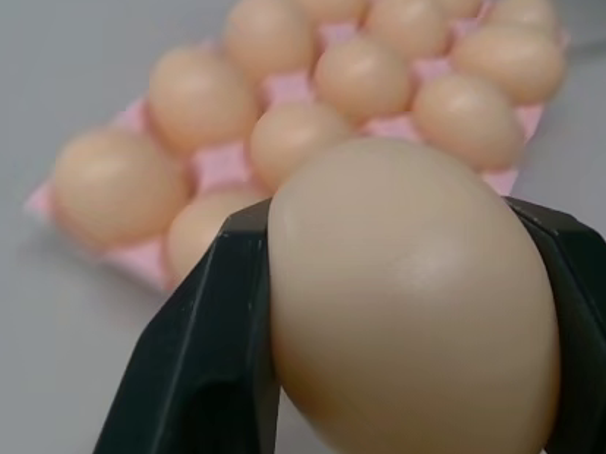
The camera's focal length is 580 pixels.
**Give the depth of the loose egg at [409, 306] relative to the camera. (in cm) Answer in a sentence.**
It's roughly 6.8 centimeters from the lens.

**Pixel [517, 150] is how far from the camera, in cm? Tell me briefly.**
Approximately 21.0 centimeters.

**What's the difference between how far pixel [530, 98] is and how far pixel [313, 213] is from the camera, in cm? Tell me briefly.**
Estimated 15.1 centimeters.

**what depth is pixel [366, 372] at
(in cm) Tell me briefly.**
6.9 centimeters, roughly.

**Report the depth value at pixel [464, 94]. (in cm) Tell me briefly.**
About 20.2 centimeters from the camera.

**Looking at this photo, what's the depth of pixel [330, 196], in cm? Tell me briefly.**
About 7.5 centimeters.

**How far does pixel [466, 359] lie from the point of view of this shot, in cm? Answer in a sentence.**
That's 6.7 centimeters.

